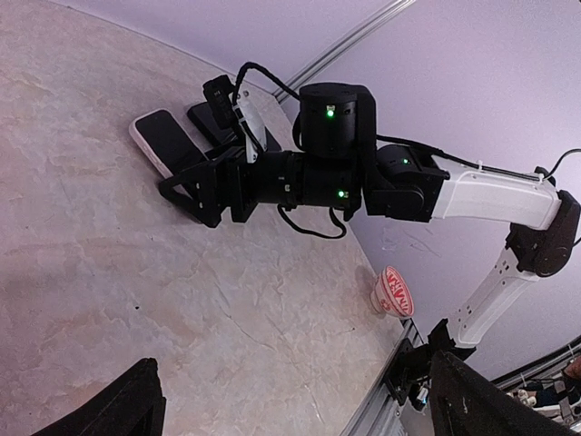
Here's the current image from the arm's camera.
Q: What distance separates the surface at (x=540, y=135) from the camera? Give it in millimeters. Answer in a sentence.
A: It's 590 mm away.
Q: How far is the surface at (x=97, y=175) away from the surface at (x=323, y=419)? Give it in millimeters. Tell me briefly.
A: Somewhere around 371 mm.
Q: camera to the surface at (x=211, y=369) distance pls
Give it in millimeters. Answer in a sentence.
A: Its depth is about 267 mm.
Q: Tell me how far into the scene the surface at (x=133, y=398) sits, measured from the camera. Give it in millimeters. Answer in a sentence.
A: It's 76 mm away.
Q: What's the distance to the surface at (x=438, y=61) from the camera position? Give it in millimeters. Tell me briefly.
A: Looks like 708 mm.
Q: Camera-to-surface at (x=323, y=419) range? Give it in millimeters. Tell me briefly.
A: Close to 336 mm.
